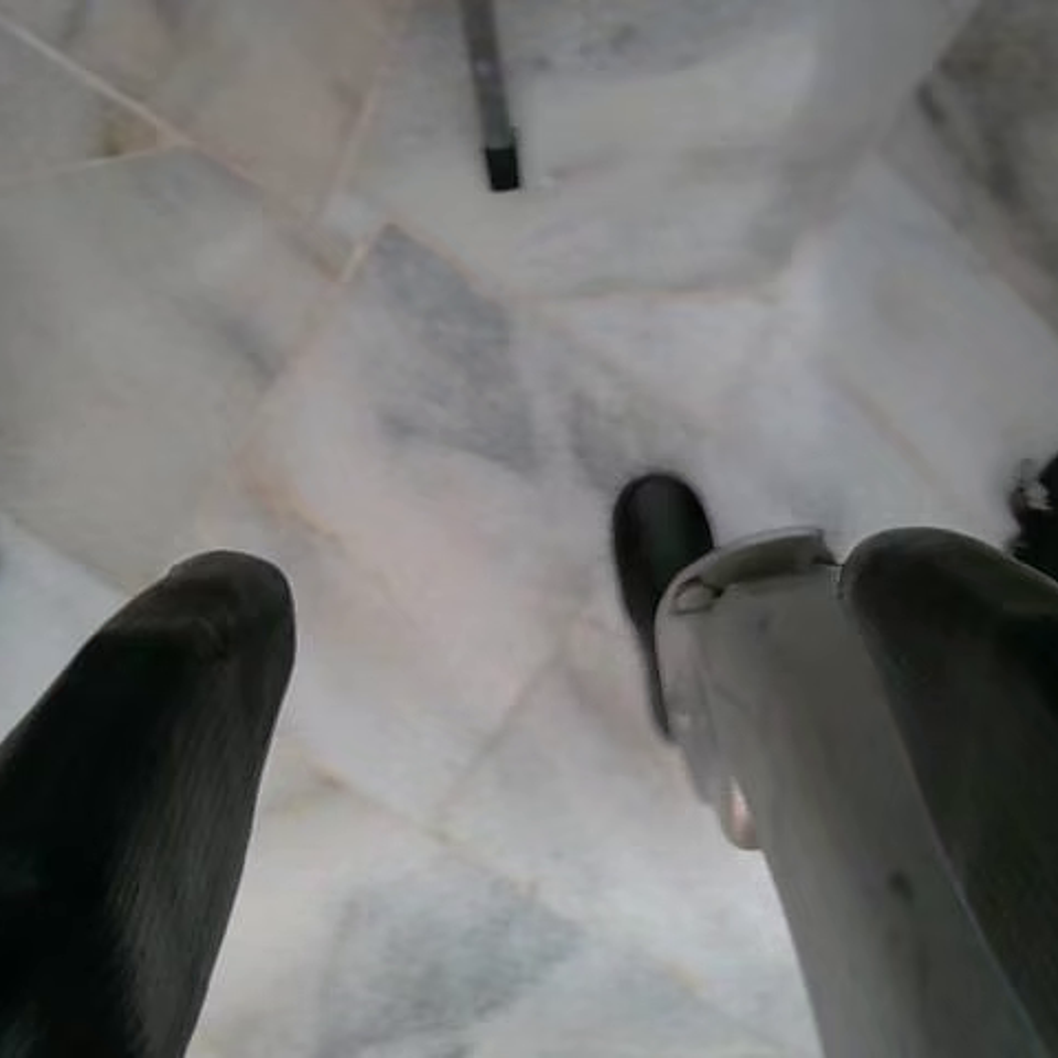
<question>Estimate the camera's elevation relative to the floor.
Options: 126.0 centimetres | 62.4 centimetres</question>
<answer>62.4 centimetres</answer>
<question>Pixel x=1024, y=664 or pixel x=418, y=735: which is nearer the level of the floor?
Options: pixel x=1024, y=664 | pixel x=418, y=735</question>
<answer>pixel x=418, y=735</answer>
